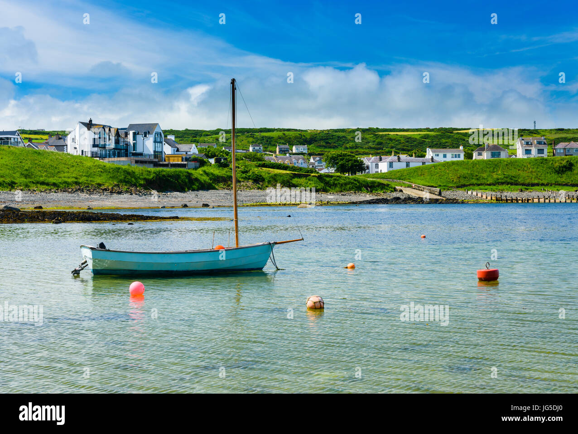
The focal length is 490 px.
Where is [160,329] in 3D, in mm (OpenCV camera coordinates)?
(-4395, 3849, 16860)

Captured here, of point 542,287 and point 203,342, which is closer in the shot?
point 203,342

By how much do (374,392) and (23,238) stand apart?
139ft

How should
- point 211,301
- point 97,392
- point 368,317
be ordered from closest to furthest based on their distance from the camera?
1. point 97,392
2. point 368,317
3. point 211,301

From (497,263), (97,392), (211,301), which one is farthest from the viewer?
(497,263)

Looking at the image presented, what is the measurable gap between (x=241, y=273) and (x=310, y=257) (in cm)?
779

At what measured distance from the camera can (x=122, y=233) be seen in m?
49.6

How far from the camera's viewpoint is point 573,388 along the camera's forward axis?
11.4 metres

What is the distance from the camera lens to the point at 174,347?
14848 mm

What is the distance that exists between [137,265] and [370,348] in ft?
52.5

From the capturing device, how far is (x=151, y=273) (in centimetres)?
2712

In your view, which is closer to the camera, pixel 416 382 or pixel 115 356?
pixel 416 382

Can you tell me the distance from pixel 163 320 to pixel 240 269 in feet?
33.6

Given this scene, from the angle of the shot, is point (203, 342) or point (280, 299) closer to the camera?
point (203, 342)

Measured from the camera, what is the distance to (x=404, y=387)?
11646 millimetres

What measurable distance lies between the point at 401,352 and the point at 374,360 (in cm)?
110

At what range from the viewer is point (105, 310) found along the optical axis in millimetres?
19824

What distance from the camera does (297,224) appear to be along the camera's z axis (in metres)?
63.2

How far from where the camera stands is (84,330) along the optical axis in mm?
16854

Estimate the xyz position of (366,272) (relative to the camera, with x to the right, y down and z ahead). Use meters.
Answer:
(4.41, 3.18, 28.17)

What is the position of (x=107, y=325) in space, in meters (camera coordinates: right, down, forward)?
(-6.40, 3.83, 17.41)

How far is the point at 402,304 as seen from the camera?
20.2 m

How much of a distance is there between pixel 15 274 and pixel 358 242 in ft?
86.8
